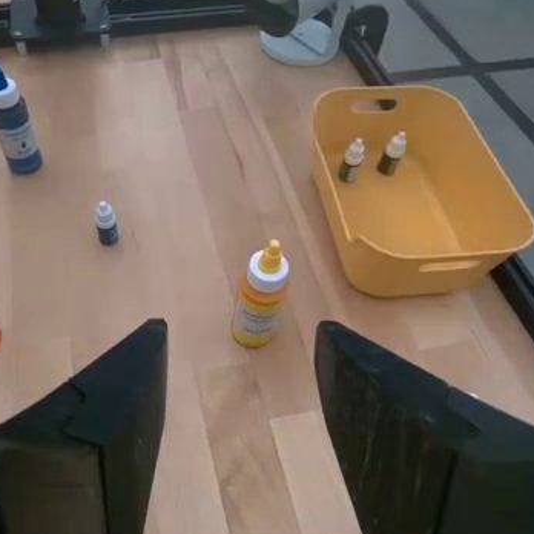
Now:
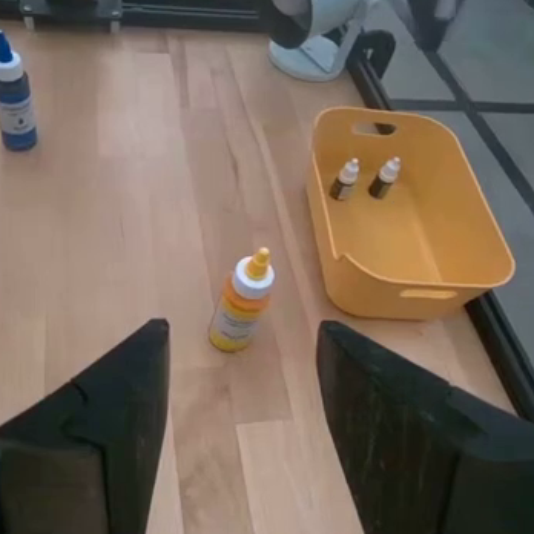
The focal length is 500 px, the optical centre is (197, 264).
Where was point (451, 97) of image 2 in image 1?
[456, 62]
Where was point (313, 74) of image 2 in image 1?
[308, 59]
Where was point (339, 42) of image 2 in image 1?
[330, 23]
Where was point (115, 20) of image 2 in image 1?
[104, 33]
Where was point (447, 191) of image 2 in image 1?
[457, 159]
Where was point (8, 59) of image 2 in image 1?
[3, 86]
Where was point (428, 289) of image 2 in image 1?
[449, 261]
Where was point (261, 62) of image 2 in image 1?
[254, 54]
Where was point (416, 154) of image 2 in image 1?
[421, 125]
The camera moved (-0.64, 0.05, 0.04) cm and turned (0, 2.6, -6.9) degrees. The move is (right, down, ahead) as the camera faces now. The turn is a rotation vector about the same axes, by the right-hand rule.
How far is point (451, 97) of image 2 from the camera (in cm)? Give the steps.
In image 1: (456, 62)
Lens distortion: small
Without the rotation = (456, 62) rotated by (0, -2.6, 6.9) degrees = (450, 97)
Disparity in x = 450 - 451 = -1 px, too small to triangulate
Depth: about 220.1 cm
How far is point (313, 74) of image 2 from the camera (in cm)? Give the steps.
In image 1: (308, 59)
Lens distortion: small
Without the rotation = (308, 59) rotated by (0, -2.6, 6.9) degrees = (308, 74)
Disparity in x = 308 - 313 = -5 px, too small to triangulate
Depth: about 64.0 cm
